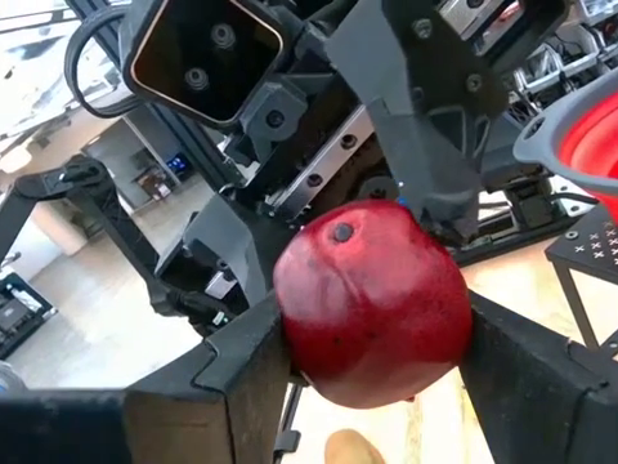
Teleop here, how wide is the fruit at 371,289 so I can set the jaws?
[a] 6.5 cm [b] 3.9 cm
[b] 3.9 cm

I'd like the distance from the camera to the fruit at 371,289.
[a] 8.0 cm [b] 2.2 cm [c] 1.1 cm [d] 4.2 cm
[a] 8.0 cm

